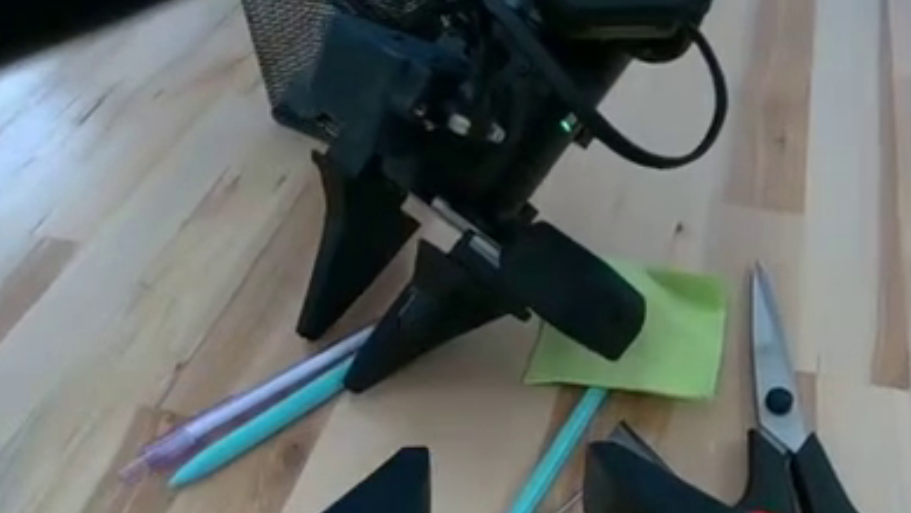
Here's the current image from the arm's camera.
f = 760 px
To separate the scissors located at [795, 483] from the gripper, is it good advice to move the scissors toward the camera image's right?
Yes.
Placing a thin print of this photo face down on a lightbox and looking down through the paper, which side would the scissors appear on: right or left?
Left.
